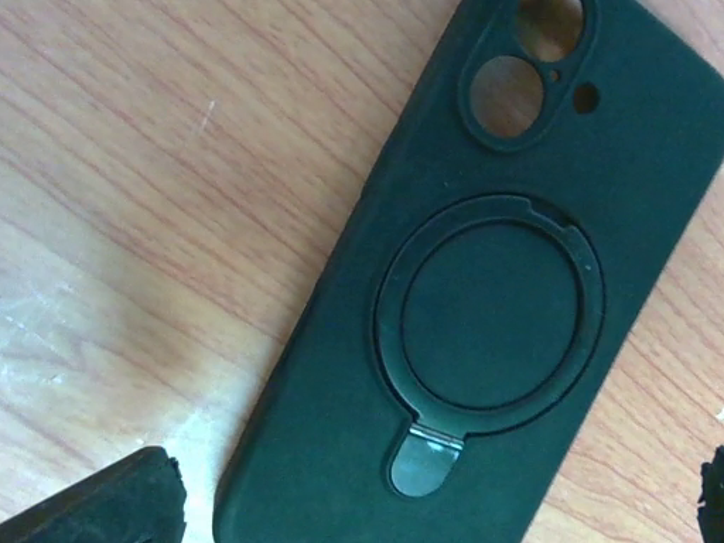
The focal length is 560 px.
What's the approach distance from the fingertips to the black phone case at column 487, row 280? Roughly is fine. 4 cm
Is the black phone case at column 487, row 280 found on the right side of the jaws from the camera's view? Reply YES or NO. YES
